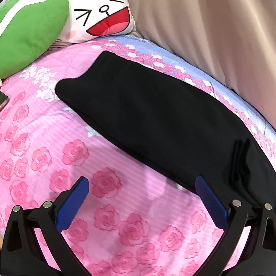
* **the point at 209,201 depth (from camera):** 3.1 inches
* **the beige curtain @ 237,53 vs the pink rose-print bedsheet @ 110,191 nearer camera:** The pink rose-print bedsheet
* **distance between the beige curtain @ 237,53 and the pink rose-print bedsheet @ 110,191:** 19.7 inches
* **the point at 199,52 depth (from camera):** 14.4 inches
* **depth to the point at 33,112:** 6.9 inches
